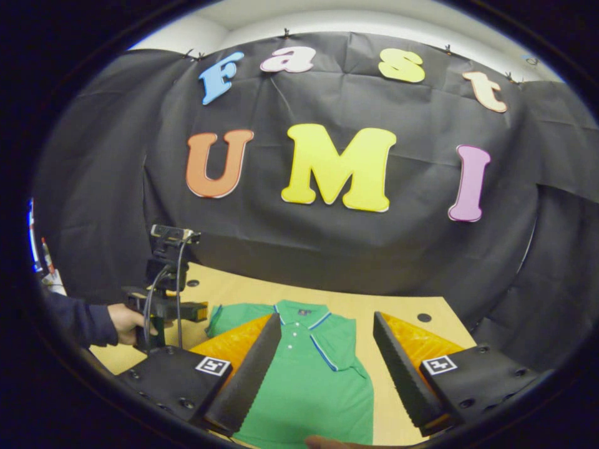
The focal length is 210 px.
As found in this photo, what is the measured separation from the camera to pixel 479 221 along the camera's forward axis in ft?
1.682

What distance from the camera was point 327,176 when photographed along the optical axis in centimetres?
64.1

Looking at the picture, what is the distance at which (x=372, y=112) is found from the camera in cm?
56.4

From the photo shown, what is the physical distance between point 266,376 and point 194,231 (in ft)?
2.294

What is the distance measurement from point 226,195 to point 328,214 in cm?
39.3

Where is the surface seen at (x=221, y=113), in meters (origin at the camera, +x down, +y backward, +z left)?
(-0.537, -0.691, 0.351)

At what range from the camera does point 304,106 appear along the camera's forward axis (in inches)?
24.34

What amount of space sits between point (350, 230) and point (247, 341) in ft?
1.935

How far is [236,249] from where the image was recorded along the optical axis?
76.2cm

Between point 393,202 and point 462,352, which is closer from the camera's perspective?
point 462,352

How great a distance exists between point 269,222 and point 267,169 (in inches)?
8.32

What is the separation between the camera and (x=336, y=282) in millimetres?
720

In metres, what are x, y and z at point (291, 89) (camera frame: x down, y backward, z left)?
(-0.597, -0.613, 0.052)

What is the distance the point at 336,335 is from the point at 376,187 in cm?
53.2

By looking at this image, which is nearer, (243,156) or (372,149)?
(372,149)

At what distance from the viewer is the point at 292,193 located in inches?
26.70

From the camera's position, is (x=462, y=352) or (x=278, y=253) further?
(x=278, y=253)

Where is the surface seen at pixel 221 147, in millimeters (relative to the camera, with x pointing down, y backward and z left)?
(-347, -707, 319)

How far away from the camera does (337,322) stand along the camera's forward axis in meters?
0.543

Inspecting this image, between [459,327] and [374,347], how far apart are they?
33.5 cm

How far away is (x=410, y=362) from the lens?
64mm
